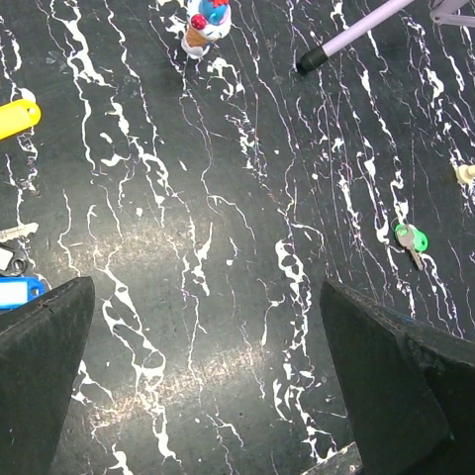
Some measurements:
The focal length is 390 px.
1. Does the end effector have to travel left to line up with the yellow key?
yes
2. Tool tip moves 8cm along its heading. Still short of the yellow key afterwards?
yes
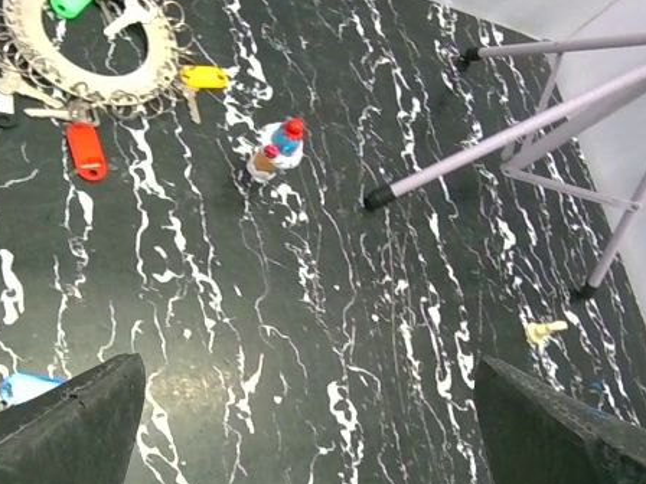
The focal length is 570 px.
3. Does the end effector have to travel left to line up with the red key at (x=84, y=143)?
yes
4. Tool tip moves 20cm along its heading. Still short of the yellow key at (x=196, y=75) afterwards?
yes
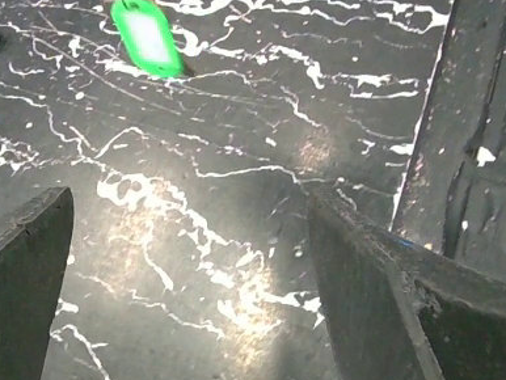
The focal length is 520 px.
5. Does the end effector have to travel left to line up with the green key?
yes
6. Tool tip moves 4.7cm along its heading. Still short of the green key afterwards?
yes
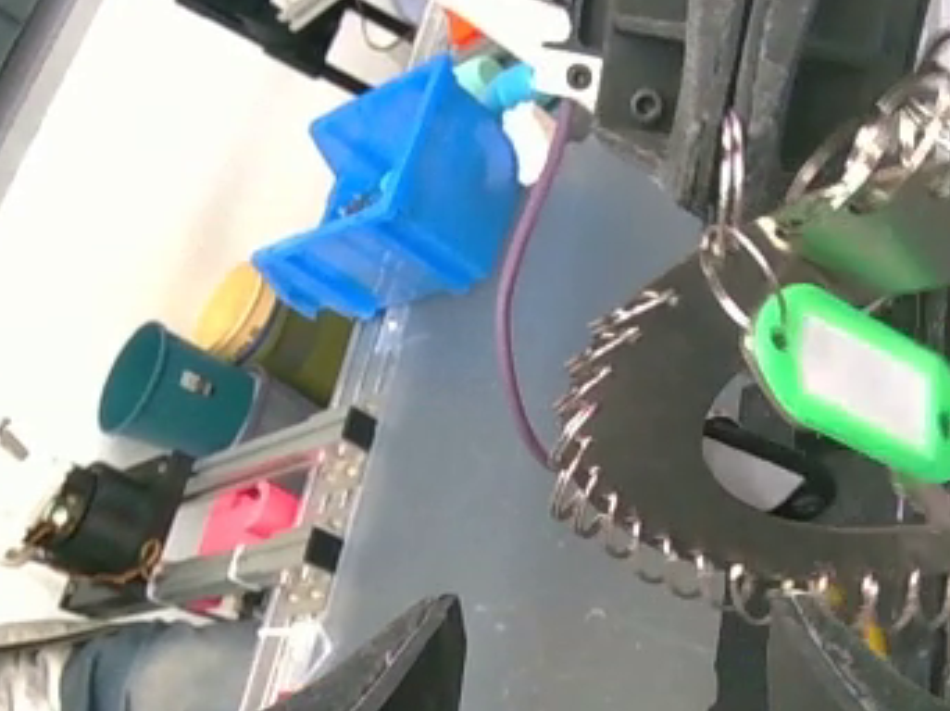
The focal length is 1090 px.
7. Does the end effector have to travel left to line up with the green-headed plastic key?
no
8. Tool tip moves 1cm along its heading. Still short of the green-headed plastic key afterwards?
yes
